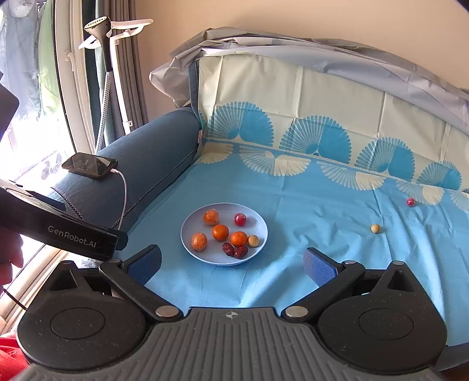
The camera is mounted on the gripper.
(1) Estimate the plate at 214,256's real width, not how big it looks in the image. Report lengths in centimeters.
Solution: Something like 19.5 cm.
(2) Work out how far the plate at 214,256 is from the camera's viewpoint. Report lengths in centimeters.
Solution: Depth: 45.3 cm.
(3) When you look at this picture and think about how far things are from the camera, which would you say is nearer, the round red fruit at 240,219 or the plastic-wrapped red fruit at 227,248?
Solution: It's the plastic-wrapped red fruit.
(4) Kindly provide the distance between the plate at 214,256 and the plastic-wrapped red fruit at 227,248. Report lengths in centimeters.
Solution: Approximately 3.3 cm.
